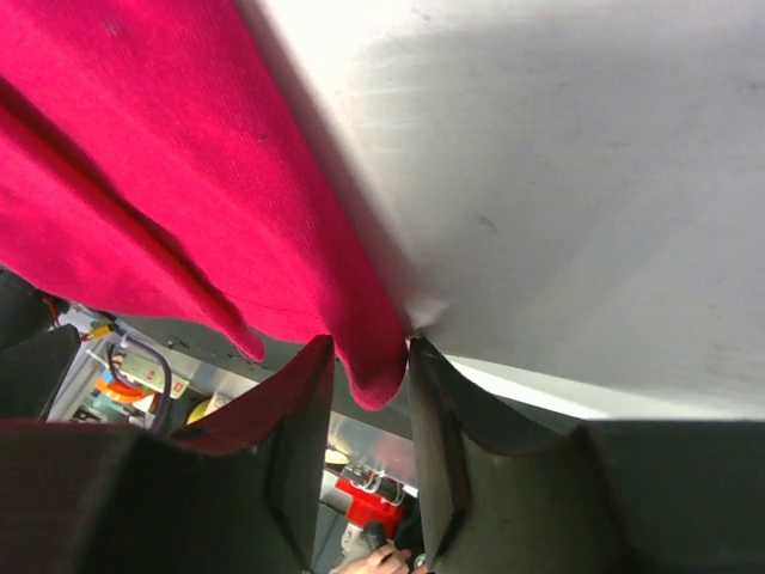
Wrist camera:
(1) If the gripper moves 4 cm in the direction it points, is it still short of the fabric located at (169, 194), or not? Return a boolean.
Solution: false
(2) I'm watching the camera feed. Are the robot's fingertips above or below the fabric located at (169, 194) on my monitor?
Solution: below
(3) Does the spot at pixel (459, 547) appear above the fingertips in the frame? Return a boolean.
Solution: false
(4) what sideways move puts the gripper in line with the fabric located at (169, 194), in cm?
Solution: 5 to the left
